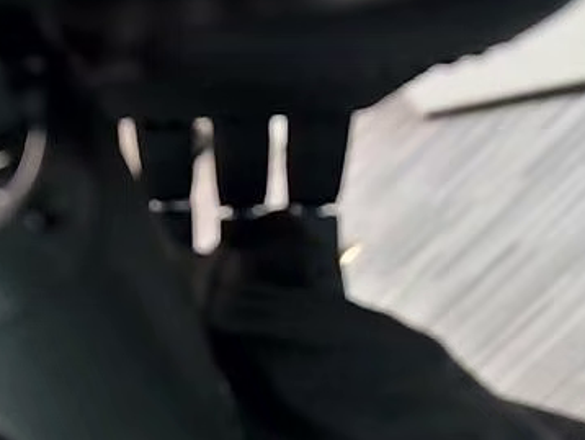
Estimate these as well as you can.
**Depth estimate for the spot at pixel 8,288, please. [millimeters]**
Approx. 63 mm

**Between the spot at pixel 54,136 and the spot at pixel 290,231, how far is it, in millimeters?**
Approx. 74 mm

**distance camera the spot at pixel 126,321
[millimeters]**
Approx. 73 mm

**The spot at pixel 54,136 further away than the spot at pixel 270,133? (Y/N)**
N

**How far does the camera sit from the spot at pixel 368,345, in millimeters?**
Approx. 107 mm

